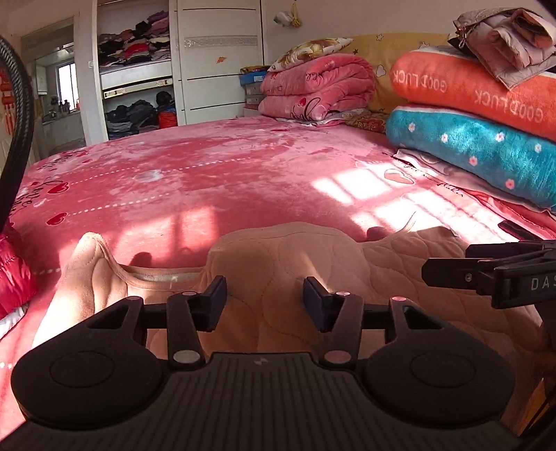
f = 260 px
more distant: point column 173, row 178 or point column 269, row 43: point column 269, row 43
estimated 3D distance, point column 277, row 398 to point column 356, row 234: 14 inches
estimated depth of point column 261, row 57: 84 inches
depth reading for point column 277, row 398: 2 inches
